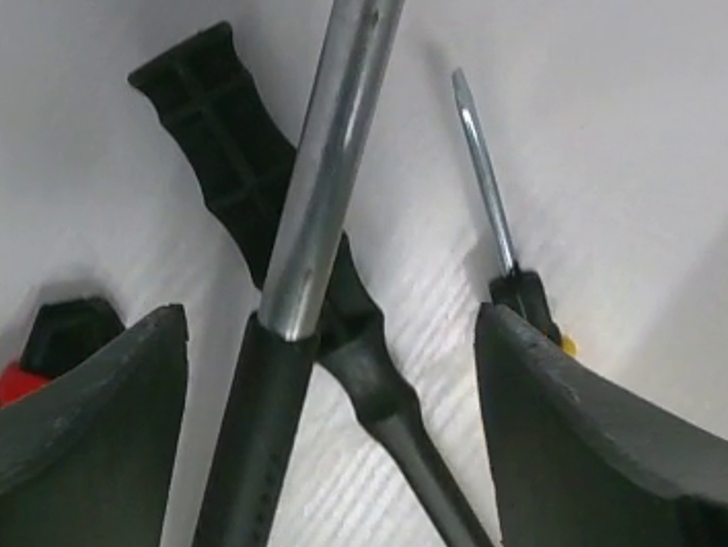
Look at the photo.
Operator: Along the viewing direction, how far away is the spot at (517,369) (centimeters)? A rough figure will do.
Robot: From the viewpoint of this photo, the spot at (517,369) is 12 centimeters away.
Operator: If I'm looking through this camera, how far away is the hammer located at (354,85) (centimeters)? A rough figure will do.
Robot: Relative to the camera, the hammer located at (354,85) sits at a depth of 14 centimeters.
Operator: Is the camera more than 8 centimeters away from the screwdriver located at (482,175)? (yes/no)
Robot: Yes
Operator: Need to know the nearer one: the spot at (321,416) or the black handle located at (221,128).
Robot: In this photo, of the spot at (321,416) and the black handle located at (221,128), the one closer to the camera is the black handle located at (221,128).
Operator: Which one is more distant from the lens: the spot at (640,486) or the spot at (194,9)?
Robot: When the spot at (640,486) and the spot at (194,9) are compared by camera distance, the farther is the spot at (194,9).
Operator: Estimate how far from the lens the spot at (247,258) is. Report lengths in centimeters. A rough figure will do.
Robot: Measured from the camera, the spot at (247,258) is 17 centimeters away.
